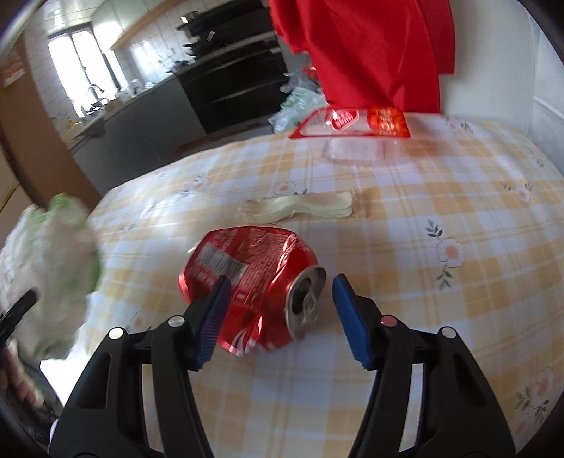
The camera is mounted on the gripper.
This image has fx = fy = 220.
I'd like to know the distance between the spot at pixel (329,209) and the spot at pixel (294,58). (Unit: mm)
Answer: Close to 1620 mm.
From where the camera sits, does the spot at pixel (142,167) lie nearer than the spot at pixel (455,290)? (Y/N)
Answer: N
how far is the spot at pixel (166,103) from the spot at pixel (455,290) in real life
(Unit: mm)
Answer: Roughly 2230 mm.
Estimate the distance between the camera and the spot at pixel (166,103). (Unit: mm)
Answer: Depth: 1568 mm.
